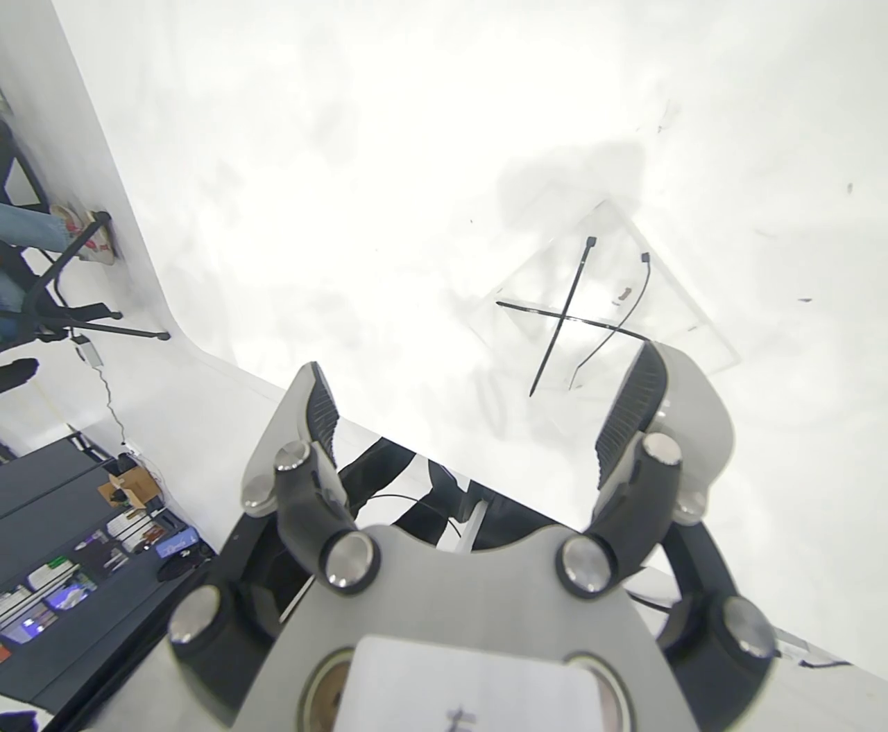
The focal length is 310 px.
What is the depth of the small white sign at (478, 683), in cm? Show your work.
Actual size ≈ 3.6 cm
Opposite edges: (346, 683), (596, 683)
Size in pixels = 596 − 346 = 250 px
Distance = focal length × actual size / size in pixels = 310 × 3.6 / 250 = 4.5 cm
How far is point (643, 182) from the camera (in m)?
0.150
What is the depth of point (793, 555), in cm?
20.1
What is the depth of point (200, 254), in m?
0.311
